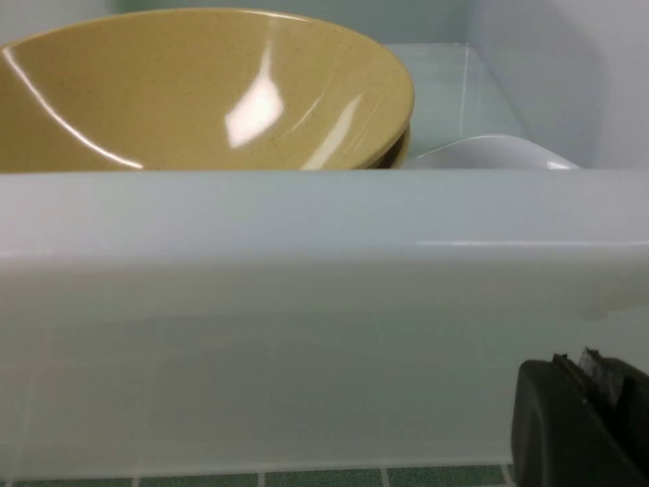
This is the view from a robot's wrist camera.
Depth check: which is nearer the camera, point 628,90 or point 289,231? point 289,231
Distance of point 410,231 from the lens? 12.8 cm
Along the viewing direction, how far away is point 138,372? 16.9 cm
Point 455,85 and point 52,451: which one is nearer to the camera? point 52,451
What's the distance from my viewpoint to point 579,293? 13.0 cm
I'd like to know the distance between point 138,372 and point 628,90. 29.2 cm
